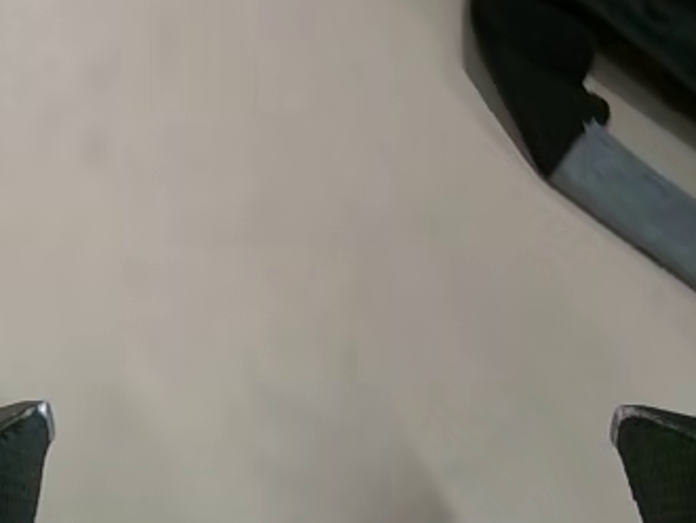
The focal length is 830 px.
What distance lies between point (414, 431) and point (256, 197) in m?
0.051

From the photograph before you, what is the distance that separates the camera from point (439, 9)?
21.6cm

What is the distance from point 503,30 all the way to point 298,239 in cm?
9.6

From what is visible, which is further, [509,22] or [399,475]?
[509,22]

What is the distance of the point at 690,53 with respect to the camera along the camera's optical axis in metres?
0.227

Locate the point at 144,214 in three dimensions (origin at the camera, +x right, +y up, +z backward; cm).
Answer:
(-3.5, 0.8, -14.1)

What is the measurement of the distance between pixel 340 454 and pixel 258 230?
4.4 cm

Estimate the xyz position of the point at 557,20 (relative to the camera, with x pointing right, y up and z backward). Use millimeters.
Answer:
(52, 60, -222)

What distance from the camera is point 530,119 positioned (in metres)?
0.203

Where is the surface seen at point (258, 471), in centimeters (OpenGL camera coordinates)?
(-1.3, -3.1, -12.0)

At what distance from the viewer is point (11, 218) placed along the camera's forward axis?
0.420ft

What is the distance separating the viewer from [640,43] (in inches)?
8.97

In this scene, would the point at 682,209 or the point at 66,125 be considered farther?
the point at 682,209

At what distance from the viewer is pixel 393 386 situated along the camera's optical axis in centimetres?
14.0

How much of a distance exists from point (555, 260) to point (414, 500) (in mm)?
72

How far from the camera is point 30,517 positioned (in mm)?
94

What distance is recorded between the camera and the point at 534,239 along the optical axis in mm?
181

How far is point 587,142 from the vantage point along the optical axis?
0.656ft

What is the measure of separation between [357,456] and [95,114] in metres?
0.077

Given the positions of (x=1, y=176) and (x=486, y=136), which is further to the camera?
(x=486, y=136)

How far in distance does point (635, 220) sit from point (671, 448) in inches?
4.31
